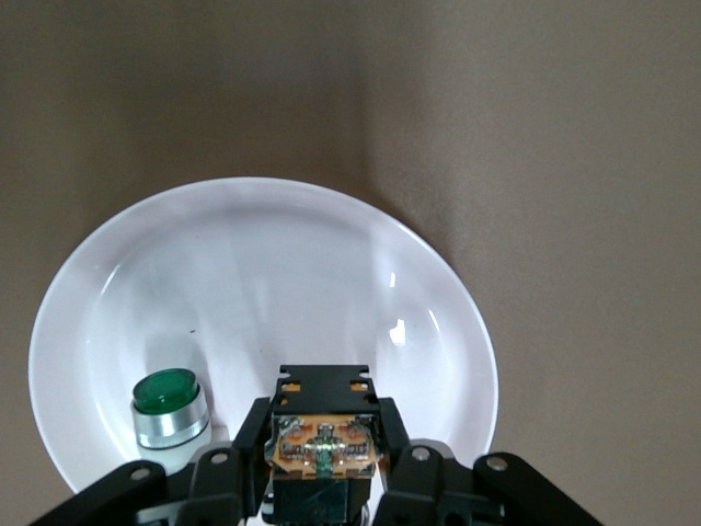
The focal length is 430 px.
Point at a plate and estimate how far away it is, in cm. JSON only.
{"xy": [230, 279], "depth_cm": 16.3}
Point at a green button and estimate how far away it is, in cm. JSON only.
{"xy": [169, 389], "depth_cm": 15.7}
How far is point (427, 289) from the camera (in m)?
0.16
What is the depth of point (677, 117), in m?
0.15
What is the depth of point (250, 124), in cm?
15.3
